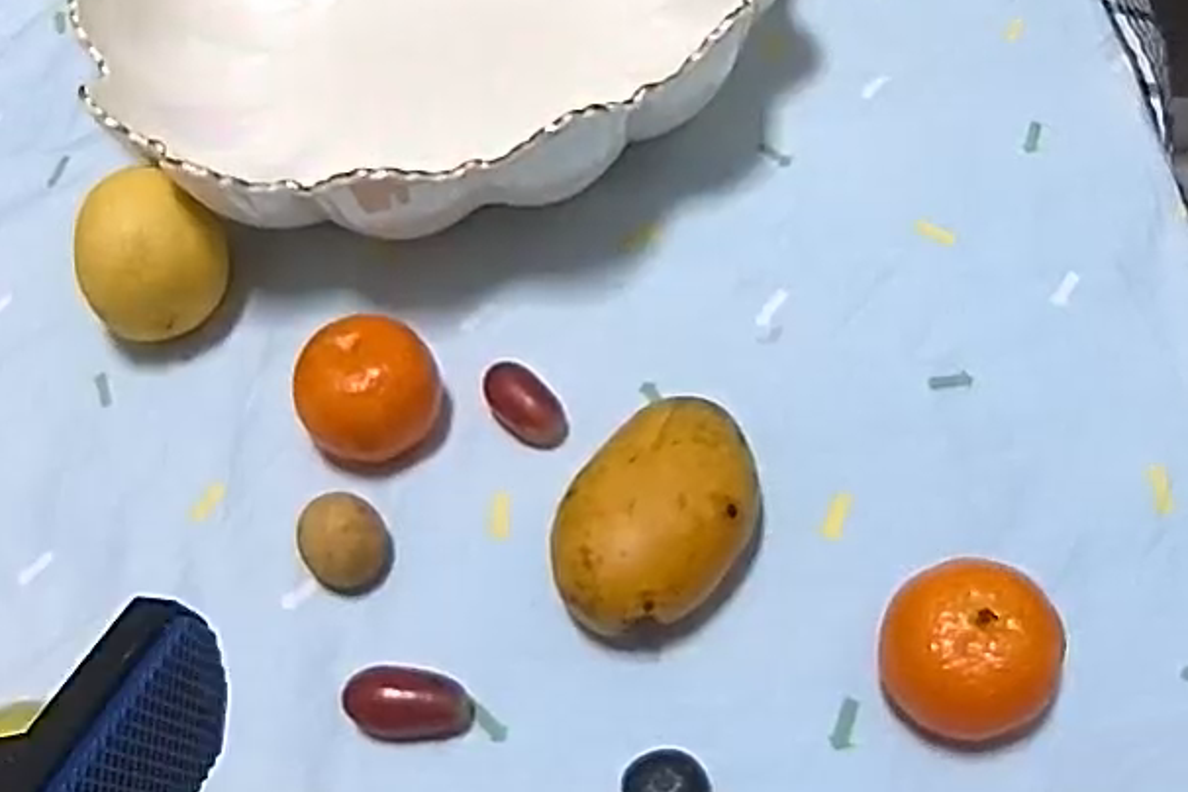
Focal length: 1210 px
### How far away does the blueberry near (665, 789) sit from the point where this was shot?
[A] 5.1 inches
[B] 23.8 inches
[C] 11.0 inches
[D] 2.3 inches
C

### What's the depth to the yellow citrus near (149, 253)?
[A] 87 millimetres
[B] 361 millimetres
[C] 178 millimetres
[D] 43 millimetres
B

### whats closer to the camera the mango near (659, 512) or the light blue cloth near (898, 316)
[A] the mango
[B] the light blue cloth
A

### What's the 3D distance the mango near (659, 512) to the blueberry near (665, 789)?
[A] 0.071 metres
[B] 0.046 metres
A

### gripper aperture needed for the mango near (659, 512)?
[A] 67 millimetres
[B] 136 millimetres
A

